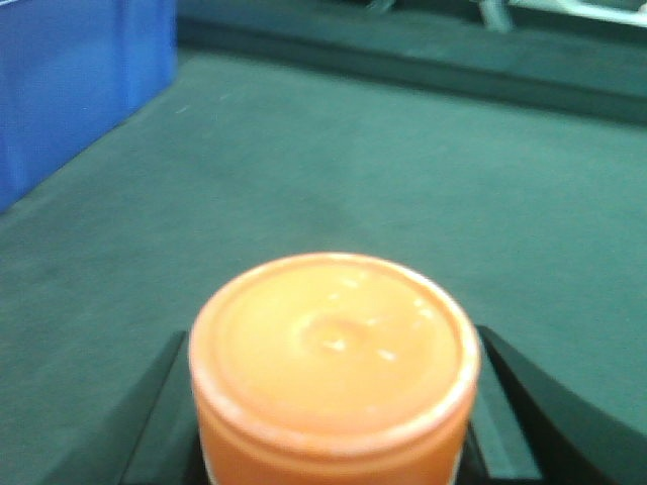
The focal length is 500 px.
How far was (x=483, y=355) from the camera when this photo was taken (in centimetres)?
9.8

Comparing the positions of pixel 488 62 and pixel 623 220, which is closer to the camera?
pixel 623 220

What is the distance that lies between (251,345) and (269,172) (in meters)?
0.447

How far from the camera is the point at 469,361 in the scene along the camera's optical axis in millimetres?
79

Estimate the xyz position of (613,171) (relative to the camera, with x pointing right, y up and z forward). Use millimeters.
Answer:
(347, 65, 608)

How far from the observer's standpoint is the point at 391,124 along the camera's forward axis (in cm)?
65.3

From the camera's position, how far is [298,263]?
0.324ft

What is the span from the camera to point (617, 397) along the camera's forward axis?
330mm

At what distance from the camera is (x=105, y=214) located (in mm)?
429

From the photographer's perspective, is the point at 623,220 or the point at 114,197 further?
the point at 623,220

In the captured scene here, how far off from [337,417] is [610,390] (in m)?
0.335

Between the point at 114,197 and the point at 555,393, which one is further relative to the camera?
the point at 114,197

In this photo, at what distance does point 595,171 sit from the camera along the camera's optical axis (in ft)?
1.978

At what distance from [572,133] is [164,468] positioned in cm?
73.5

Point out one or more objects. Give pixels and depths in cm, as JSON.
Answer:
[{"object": "capacitor", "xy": [334, 354], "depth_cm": 8.0}]

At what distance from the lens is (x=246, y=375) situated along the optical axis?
7.5 cm

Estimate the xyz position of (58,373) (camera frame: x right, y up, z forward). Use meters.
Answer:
(-0.157, -0.088, 0.297)

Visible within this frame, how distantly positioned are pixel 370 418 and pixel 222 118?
1.909ft
